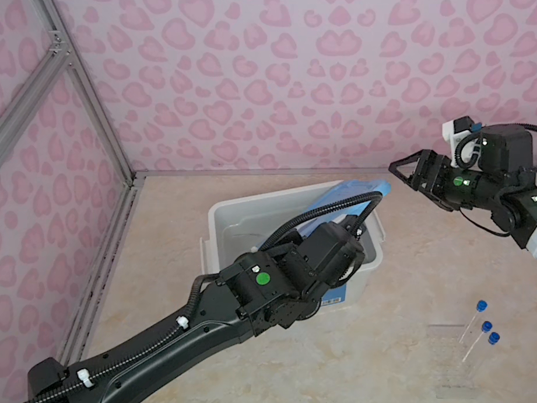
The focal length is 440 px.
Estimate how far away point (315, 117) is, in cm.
112.9
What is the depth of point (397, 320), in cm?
95.1
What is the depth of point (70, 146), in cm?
100.5
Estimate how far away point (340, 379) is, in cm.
86.9
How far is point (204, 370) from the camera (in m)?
0.885
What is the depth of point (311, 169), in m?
1.260
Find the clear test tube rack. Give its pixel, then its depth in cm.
(464, 382), 85.8 cm
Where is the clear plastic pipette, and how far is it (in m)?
(294, 338), 0.923 m
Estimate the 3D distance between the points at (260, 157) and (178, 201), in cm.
25.6
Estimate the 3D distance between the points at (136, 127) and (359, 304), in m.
0.731
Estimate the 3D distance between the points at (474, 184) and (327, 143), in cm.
59.5
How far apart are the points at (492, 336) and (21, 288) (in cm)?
88.2
